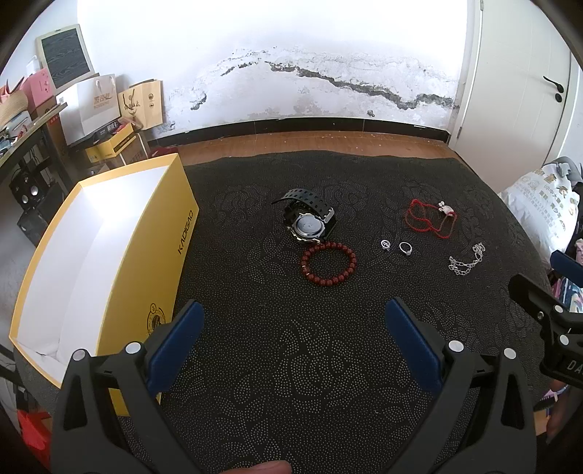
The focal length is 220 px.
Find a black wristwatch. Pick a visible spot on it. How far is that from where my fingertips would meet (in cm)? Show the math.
Where the fingertips would meet: pixel (291, 294), depth ≈ 13.1 cm
Black wristwatch: pixel (312, 213), depth ≈ 25.6 cm
Forward = object depth - fingertip depth = 25.6 - 13.1 = 12.5 cm
Right of the fingertips ≈ 2.4 cm
Down from the fingertips ≈ -6.2 cm
Distance = √(forward² + right² + down²) = √(12.5² + 2.4² + (-6.2)²) = 14.2 cm
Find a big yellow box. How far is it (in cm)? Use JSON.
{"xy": [102, 277], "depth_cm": 25.5}
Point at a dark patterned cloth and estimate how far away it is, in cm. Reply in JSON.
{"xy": [294, 370], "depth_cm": 19.3}
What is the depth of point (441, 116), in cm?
133.8
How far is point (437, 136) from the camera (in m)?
1.476
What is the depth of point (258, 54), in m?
1.047
